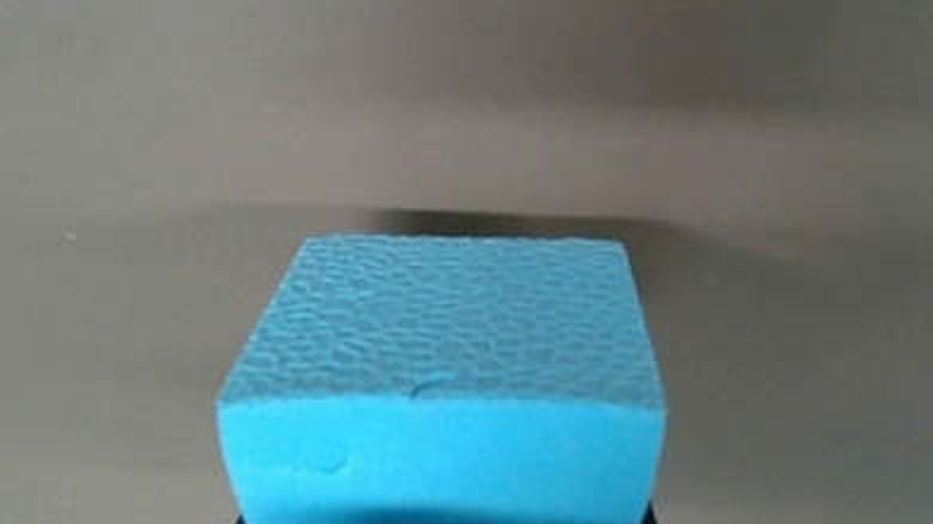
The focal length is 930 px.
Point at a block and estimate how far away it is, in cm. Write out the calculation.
Location: (446, 403)
Opposite edges: (235, 489), (651, 489)
Size in the image = 651 − 235 = 416 px
Actual size ≈ 5.6 cm
Depth = focal length × actual size ÷ size in the image = 930 × 5.6 ÷ 416 = 12.5 cm
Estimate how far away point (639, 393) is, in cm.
12.6
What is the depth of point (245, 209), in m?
0.208
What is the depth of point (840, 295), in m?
0.206
